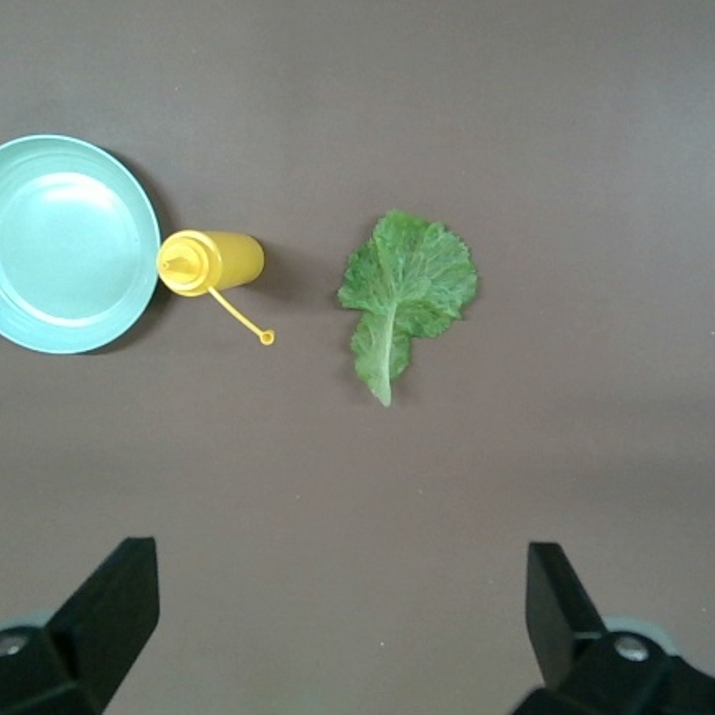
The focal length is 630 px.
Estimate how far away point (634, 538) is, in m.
0.62
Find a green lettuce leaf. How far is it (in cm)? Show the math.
Location: (409, 276)
Edges: (353, 351), (448, 231)
Size in the image = sqrt((448 - 353)^2 + (351 - 231)^2) = 153 px
Physical size ≈ 14.0 cm
Depth = focal length * physical size / size in the image = 630 * 14.0 / 153 = 57.6 cm
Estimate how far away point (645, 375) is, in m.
0.59
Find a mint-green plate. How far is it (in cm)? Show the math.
Location: (54, 238)
Edges: (53, 135), (53, 352)
Size in the image = 352 - 135 = 217 px
Physical size ≈ 19.9 cm
Depth = focal length * physical size / size in the image = 630 * 19.9 / 217 = 57.8 cm
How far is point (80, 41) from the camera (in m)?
0.57
